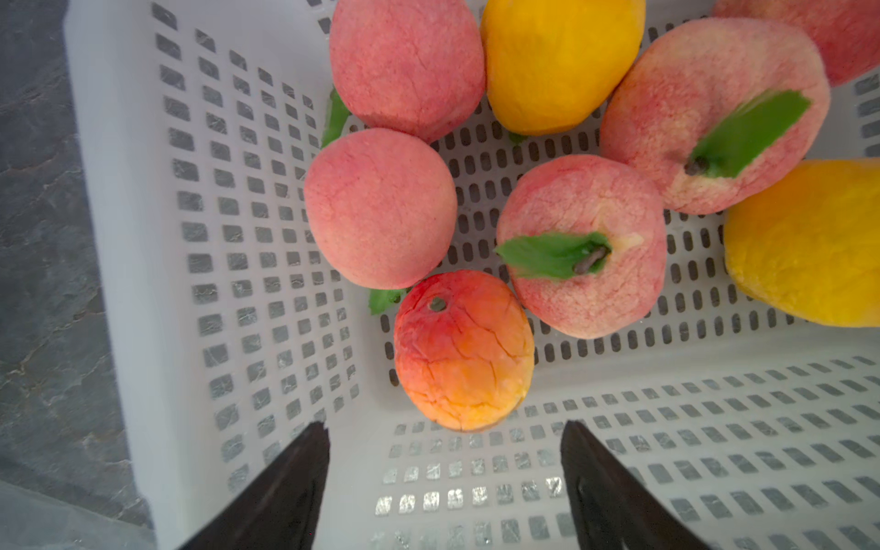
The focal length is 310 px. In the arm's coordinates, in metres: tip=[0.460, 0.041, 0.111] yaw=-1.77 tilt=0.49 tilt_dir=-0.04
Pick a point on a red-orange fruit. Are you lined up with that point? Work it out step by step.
Red-orange fruit: pixel (464, 352)
Spot straight below the gripper: (449, 409)
Offset right in the picture ≈ 0.006 m
Offset up in the picture ≈ 0.022 m
Picture right, in the arm's axes = (cos(yaw), sin(yaw)) = (cos(-1.77), sin(-1.77)) = (-0.198, -0.980)
Picture up, in the arm's axes = (-sin(yaw), cos(yaw)) = (0.980, -0.198)
Move = offset right × picture right + offset up × picture up = 0.006 × (-0.198, -0.980) + 0.022 × (0.980, -0.198) = (0.020, -0.010) m
Goal = tip + move = (0.460, 0.041) + (0.020, -0.010) = (0.480, 0.031) m
Length of the move = √(0.020² + (-0.010)²) = 0.022 m
Lined up (within 0.02 m)? 0.022 ≥ 0.02, so no
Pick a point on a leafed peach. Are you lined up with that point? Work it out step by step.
Leafed peach: pixel (581, 247)
Spot straight below the gripper: (449, 409)
Offset right in the picture ≈ 0.049 m
Offset up in the picture ≈ 0.059 m
Picture right, in the arm's axes = (cos(yaw), sin(yaw)) = (cos(-1.77), sin(-1.77)) = (-0.198, -0.980)
Picture up, in the arm's axes = (-sin(yaw), cos(yaw)) = (0.980, -0.198)
Move = offset right × picture right + offset up × picture up = 0.049 × (-0.198, -0.980) + 0.059 × (0.980, -0.198) = (0.048, -0.060) m
Goal = tip + move = (0.460, 0.041) + (0.048, -0.060) = (0.508, -0.019) m
Length of the move = √(0.048² + (-0.060)²) = 0.077 m
Lined up (within 0.02 m)? 0.077 ≥ 0.02, so no
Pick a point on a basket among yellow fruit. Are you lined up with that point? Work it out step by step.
Basket among yellow fruit: pixel (557, 57)
Spot straight below the gripper: (449, 409)
Offset right in the picture ≈ 0.041 m
Offset up in the picture ≈ 0.128 m
Picture right, in the arm's axes = (cos(yaw), sin(yaw)) = (cos(-1.77), sin(-1.77)) = (-0.198, -0.980)
Picture up, in the arm's axes = (-sin(yaw), cos(yaw)) = (0.980, -0.198)
Move = offset right × picture right + offset up × picture up = 0.041 × (-0.198, -0.980) + 0.128 × (0.980, -0.198) = (0.117, -0.066) m
Goal = tip + move = (0.460, 0.041) + (0.117, -0.066) = (0.577, -0.025) m
Length of the move = √(0.117² + (-0.066)²) = 0.134 m
Lined up (within 0.02 m)? 0.134 ≥ 0.02, so no
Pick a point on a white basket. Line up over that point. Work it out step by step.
White basket: pixel (143, 237)
Spot straight below the gripper: (449, 409)
Offset right in the picture ≈ -0.094 m
Offset up in the picture ≈ 0.058 m
Picture right, in the arm's axes = (cos(yaw), sin(yaw)) = (cos(-1.77), sin(-1.77)) = (-0.198, -0.980)
Picture up, in the arm's axes = (-sin(yaw), cos(yaw)) = (0.980, -0.198)
Move = offset right × picture right + offset up × picture up = -0.094 × (-0.198, -0.980) + 0.058 × (0.980, -0.198) = (0.075, 0.081) m
Goal = tip + move = (0.460, 0.041) + (0.075, 0.081) = (0.535, 0.122) m
Length of the move = √(0.075² + 0.081²) = 0.110 m
Lined up before the move (within 0.02 m)? 0.110 ≥ 0.02, so no
